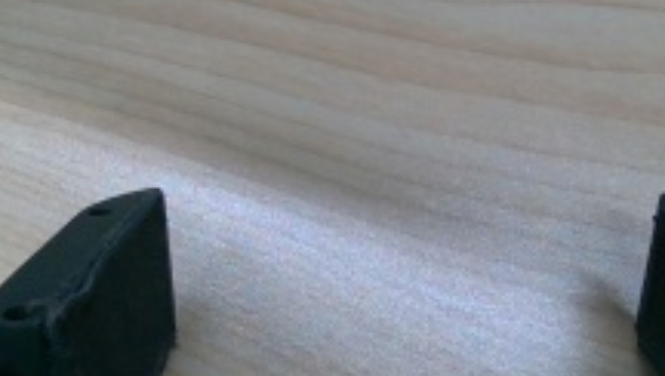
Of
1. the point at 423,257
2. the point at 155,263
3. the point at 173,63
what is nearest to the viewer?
the point at 155,263

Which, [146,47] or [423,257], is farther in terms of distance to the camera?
[146,47]

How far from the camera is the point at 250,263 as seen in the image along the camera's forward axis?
0.109 metres

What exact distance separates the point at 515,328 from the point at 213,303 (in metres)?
0.047

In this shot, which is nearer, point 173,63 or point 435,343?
point 435,343

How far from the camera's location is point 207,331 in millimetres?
104

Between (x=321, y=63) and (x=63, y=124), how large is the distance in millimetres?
49

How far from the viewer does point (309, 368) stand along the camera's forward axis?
100 mm

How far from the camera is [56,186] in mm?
117

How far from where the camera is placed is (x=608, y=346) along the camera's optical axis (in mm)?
101

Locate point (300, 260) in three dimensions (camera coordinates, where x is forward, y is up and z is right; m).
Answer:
(0.109, -0.012, -0.005)

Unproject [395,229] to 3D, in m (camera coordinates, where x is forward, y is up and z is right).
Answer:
(0.112, -0.007, 0.011)

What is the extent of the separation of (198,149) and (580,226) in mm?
67

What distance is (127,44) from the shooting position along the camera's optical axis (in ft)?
0.436

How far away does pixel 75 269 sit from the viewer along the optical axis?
70 mm

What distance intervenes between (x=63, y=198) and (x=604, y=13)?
0.359ft

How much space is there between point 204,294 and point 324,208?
24 mm

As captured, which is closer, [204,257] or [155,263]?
[155,263]

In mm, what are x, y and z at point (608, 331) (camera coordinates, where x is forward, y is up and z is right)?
(102, -22, 43)

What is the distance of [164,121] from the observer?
0.406 feet

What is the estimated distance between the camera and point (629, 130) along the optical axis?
12.1 centimetres

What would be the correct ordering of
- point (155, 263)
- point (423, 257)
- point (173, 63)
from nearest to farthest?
point (155, 263)
point (423, 257)
point (173, 63)

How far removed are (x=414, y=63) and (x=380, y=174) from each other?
0.026m
